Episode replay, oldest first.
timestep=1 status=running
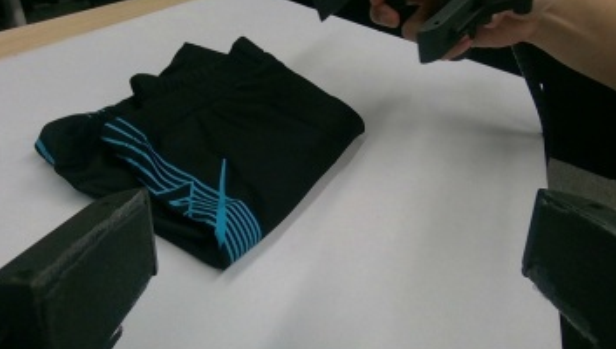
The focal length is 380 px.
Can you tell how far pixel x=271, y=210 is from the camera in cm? 25.1 centimeters
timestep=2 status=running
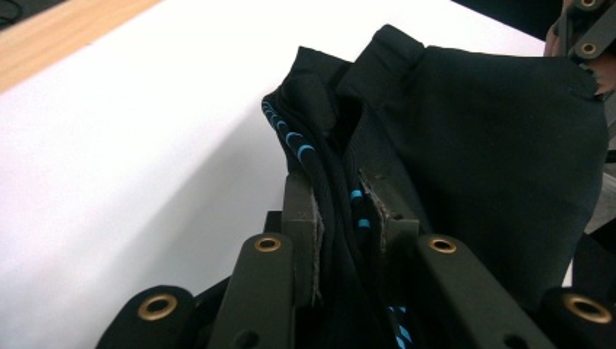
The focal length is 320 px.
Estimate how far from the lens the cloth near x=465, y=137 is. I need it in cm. 12.4 centimeters
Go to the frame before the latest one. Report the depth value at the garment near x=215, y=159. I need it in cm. 27.6 centimeters
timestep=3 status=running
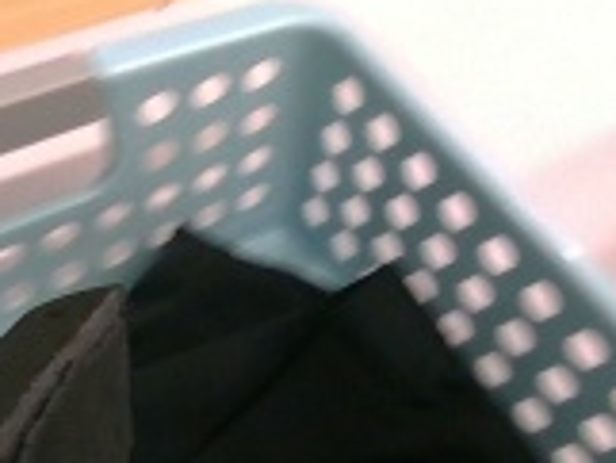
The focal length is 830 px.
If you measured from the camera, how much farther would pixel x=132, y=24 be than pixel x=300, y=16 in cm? 11.8 centimeters
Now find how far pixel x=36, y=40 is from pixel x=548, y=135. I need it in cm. 21.6 centimeters
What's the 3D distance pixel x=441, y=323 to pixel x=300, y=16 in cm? 8.9 centimeters
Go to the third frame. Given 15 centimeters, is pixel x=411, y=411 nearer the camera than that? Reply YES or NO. NO
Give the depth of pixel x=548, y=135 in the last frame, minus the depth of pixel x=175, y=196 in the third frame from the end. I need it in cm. 8.9 centimeters
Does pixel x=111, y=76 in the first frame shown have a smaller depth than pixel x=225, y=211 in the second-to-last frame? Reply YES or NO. NO
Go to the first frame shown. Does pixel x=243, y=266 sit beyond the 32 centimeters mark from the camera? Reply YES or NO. NO
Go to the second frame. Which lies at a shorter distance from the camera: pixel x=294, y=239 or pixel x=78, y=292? pixel x=294, y=239
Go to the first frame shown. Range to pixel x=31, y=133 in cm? 28.3 centimeters
